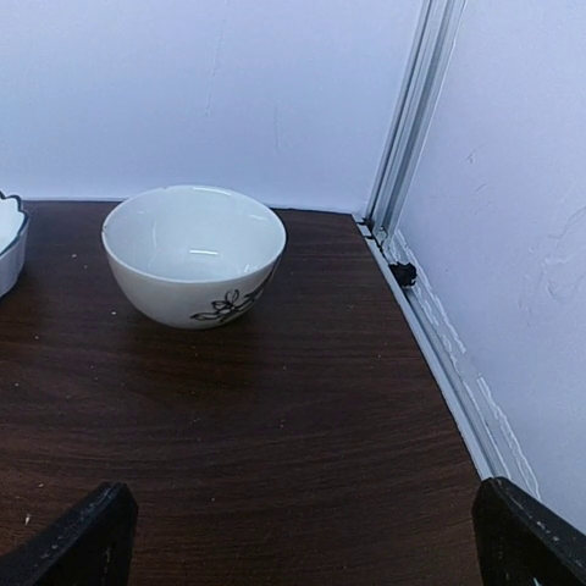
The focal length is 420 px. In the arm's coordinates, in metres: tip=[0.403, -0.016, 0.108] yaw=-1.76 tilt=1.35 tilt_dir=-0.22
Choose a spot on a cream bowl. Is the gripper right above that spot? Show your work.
Cream bowl: at (193, 250)
Going straight down, the gripper lands: below the image
Offset right in the image ~ -0.071 m
Offset up in the image ~ 0.217 m
Image right, in the arm's axes = (cos(yaw), sin(yaw)) = (cos(-1.76), sin(-1.76)) = (-0.188, -0.982)
Image up, in the arm's axes = (-sin(yaw), cos(yaw)) = (0.982, -0.188)
Move = offset right * image right + offset up * image up = -0.071 * (-0.188, -0.982) + 0.217 * (0.982, -0.188) = (0.226, 0.029) m
New position = tip + move = (0.403, -0.016) + (0.226, 0.029) = (0.629, 0.013) m
Length of the move = sqrt(0.226**2 + 0.029**2) = 0.228 m
Lined up (within 0.02 m)? 0.228 >= 0.02, so no
